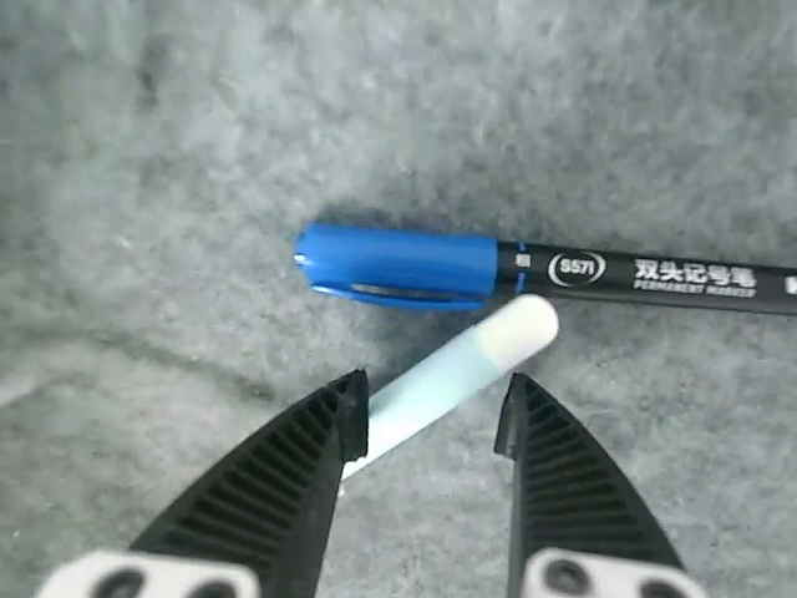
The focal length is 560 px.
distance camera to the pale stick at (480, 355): 4.8 in.
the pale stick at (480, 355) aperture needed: 0.5 in.
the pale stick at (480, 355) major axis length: 2.0 in.
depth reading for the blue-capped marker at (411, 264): 4.7 in.
